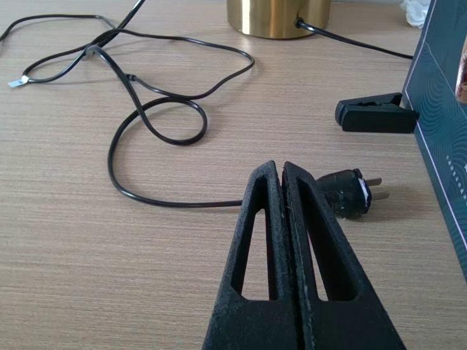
(1) Along whichever side is longest, how long is the black clip at pixel (372,114)?
Solution: 6.7 cm
(2) is the black clip at pixel (372,114) thinner than 2 cm across
Solution: no
